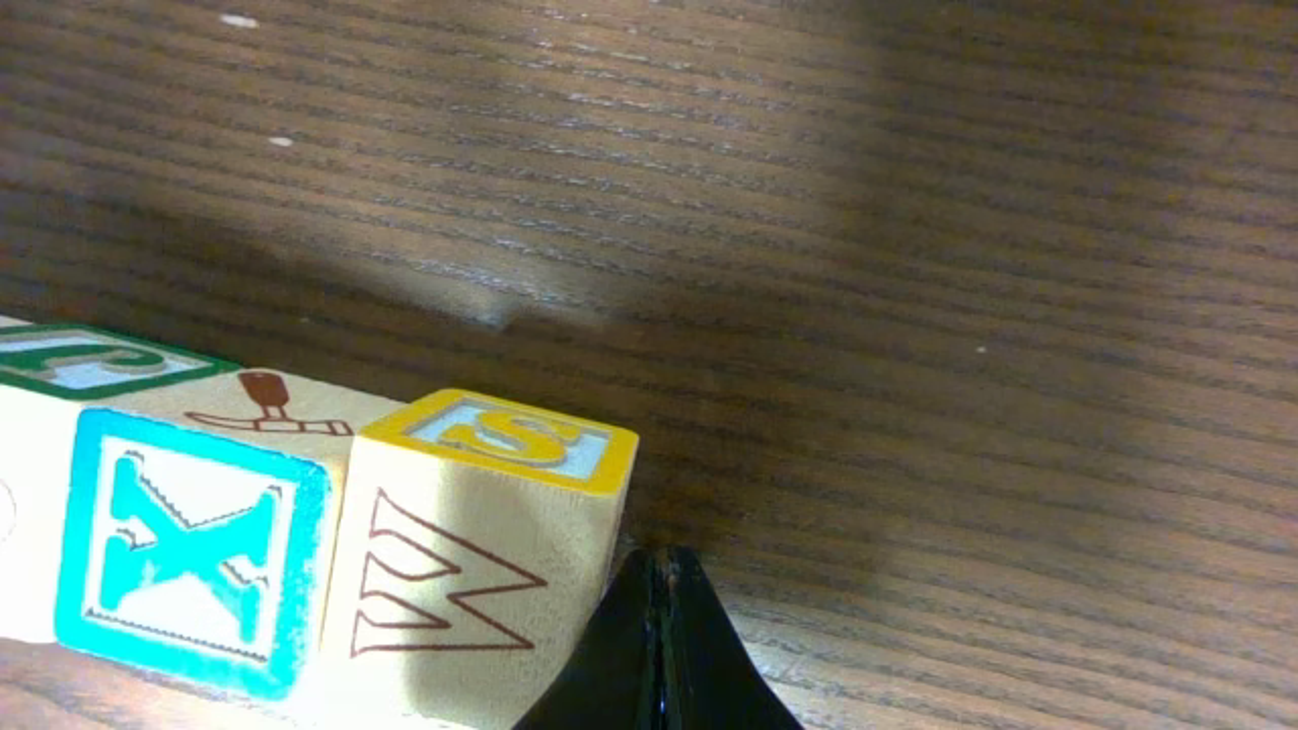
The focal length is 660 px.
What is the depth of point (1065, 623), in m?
0.10
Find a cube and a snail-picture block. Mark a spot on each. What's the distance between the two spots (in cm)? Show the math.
Cube: at (69, 363), depth ≈ 8.4 cm
Snail-picture block: at (209, 457), depth ≈ 7.3 cm
Offset across the image ≈ 2.8 cm
Depth offset = 8.4 - 7.3 = 1.1 cm
Straight-line distance = √(offset across the image² + depth offset²) = √(2.8² + 1.1²) = 3.0 cm
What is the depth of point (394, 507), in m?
0.07
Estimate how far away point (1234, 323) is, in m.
0.09
